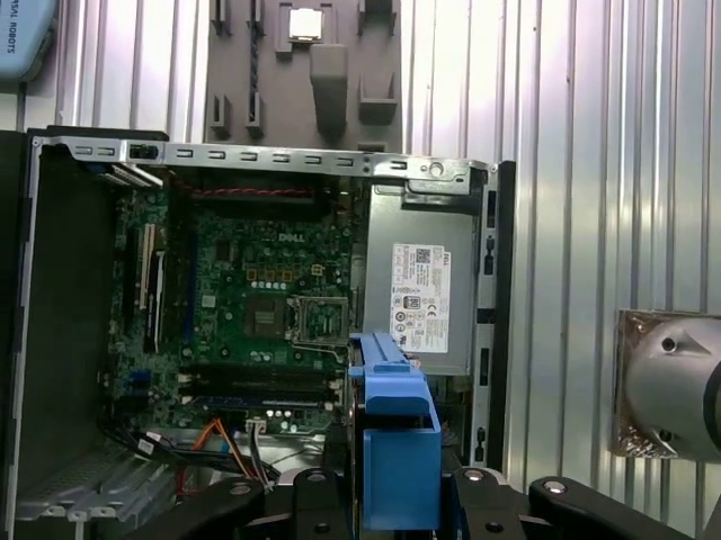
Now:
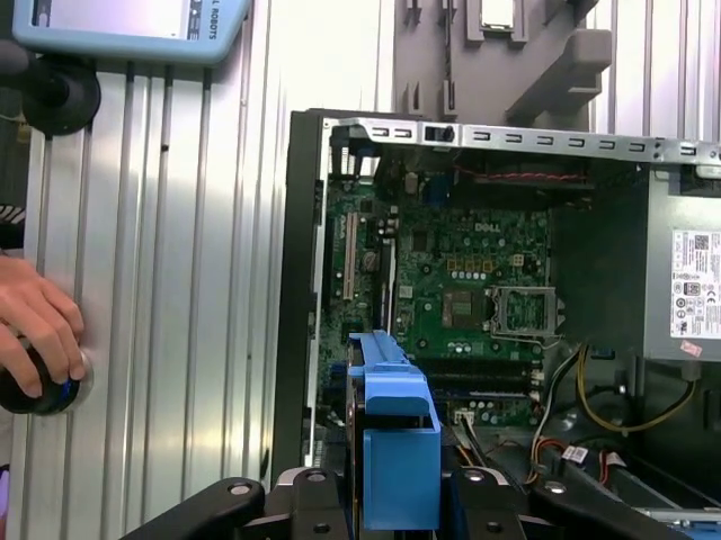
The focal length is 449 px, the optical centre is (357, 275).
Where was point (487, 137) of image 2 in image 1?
[190, 154]
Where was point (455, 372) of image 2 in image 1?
[257, 381]
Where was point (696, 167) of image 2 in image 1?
[408, 181]
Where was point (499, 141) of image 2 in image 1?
[202, 158]
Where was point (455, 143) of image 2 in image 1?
[158, 160]
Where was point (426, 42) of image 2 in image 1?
[243, 53]
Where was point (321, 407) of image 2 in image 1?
[115, 417]
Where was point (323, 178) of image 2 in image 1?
[33, 196]
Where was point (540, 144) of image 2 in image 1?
[244, 160]
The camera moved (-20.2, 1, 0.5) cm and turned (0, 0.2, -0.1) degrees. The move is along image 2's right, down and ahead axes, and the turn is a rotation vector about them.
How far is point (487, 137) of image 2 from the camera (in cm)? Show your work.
Same point in image 1: (190, 154)
Lens distortion: small
Corrected for the turn = (190, 154) rotated by (0, -0.2, 0.1) degrees = (188, 154)
Disparity in x = 188 - 487 = -299 px
Pixels from centre = 188 - 357 = -169 px
Depth = (focal length * move right - pixels from centre * move ahead) / disparity = (449 * (-20.2) - (-169) * 0.5) / (-299) = (-9069.8 - (-84.5)) / (-299) = -8985.3 / (-299) = 30.1 cm
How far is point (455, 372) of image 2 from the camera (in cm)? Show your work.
Same point in image 1: (257, 381)
Lens distortion: small
Corrected for the turn = (257, 381) rotated by (0, -0.2, 0.1) degrees = (255, 381)
Disparity in x = 255 - 455 = -200 px
Pixels from centre = 255 - 357 = -102 px
Depth = (focal length * move right - pixels from centre * move ahead) / disparity = (449 * (-20.2) - (-102) * 0.5) / (-200) = (-9069.8 - (-51)) / (-200) = -9018.8 / (-200) = 45.1 cm
